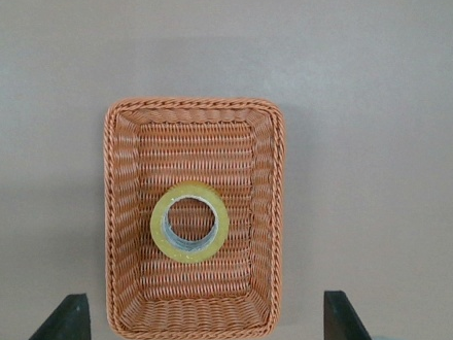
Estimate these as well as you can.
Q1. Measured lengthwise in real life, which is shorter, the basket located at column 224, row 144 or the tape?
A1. the tape

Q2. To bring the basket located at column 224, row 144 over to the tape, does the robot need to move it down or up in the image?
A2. down

